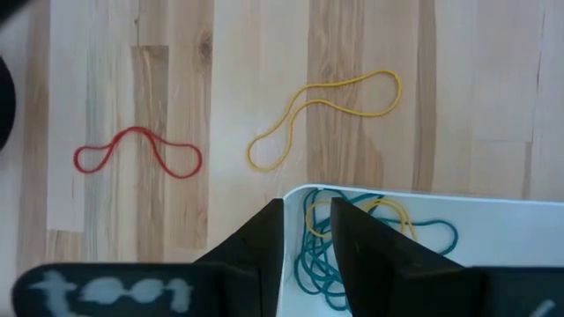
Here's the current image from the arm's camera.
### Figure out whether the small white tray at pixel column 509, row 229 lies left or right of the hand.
Right

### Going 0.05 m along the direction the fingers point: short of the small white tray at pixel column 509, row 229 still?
Yes

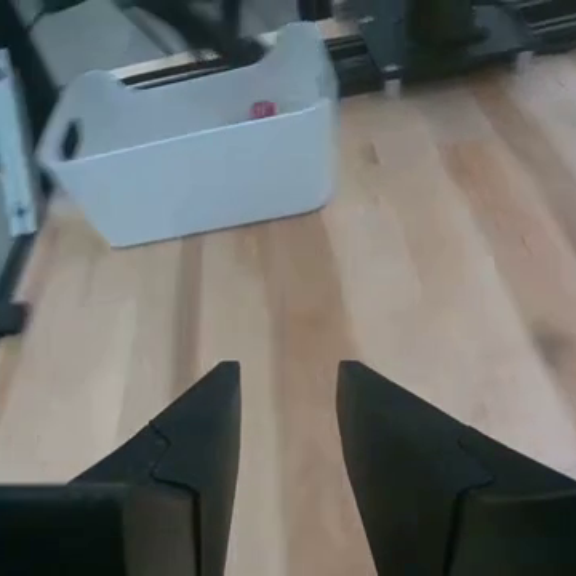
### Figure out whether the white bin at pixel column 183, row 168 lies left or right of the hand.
Left

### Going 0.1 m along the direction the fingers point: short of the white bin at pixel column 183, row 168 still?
Yes

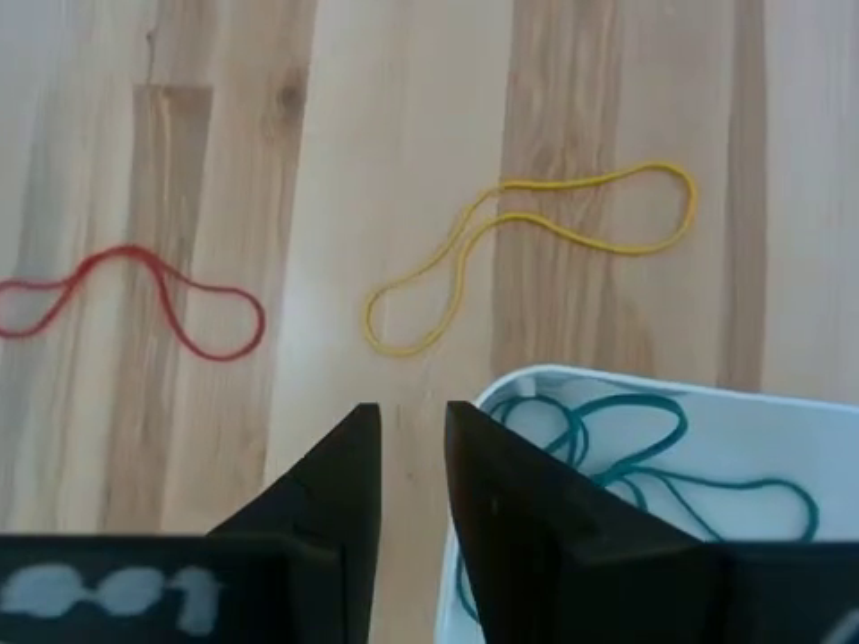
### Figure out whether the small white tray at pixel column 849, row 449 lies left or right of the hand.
Right

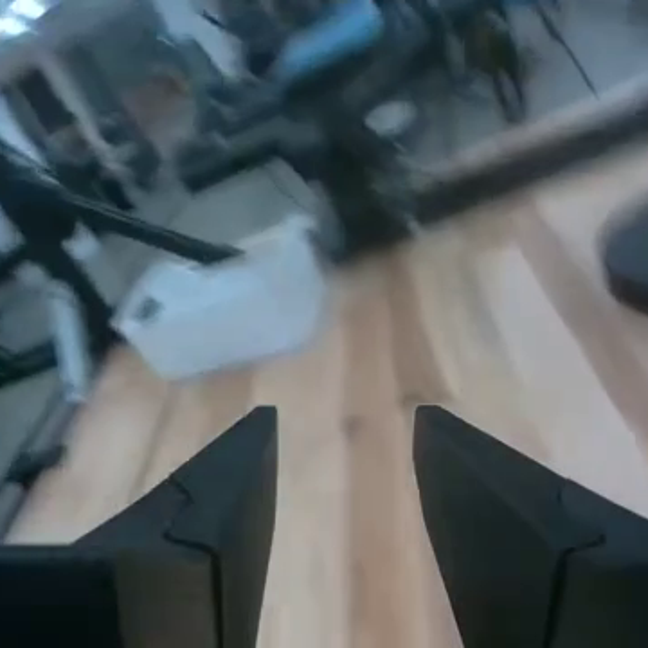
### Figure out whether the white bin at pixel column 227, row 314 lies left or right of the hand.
Left

